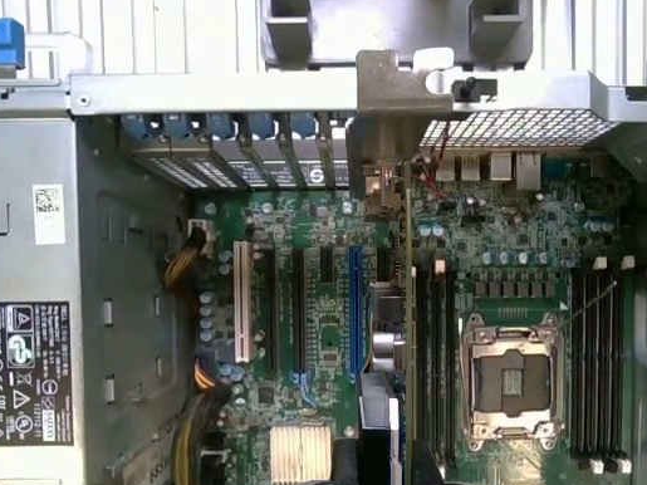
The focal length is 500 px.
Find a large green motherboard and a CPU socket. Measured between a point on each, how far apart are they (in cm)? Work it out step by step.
Large green motherboard: at (511, 250), depth ≈ 36.2 cm
CPU socket: at (509, 363), depth ≈ 36.4 cm
Offset across the image ≈ 8.3 cm
Depth offset = 36.4 - 36.2 = 0.2 cm
Total distance = sqrt(offset across the image^2 + depth offset^2) = sqrt(8.3^2 + 0.2^2) = 8.3 cm
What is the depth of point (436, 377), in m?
0.363
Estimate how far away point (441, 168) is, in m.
0.346
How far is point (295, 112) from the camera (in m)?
0.234
